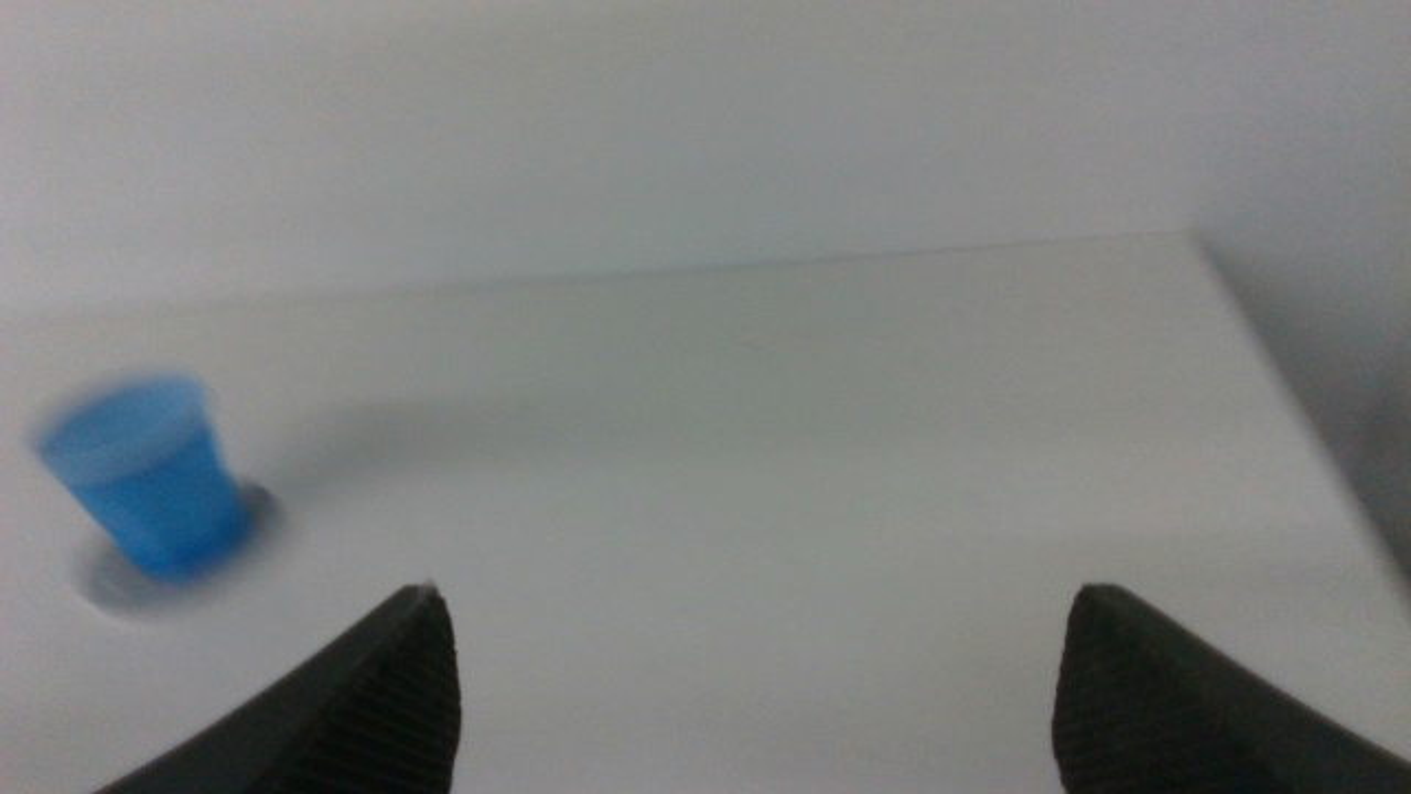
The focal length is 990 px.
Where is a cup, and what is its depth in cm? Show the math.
Position in the image: (104, 433)
Endpoints: (106, 389), (184, 577)
Size in the image = √((184 − 106)² + (577 − 389)²) = 204 px
Physical size ≈ 9.1 cm
Depth = focal length × physical size / size in the image = 990 × 9.1 / 204 = 44.2 cm
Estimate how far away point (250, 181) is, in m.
0.63
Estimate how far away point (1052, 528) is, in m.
0.41
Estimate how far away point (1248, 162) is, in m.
0.57
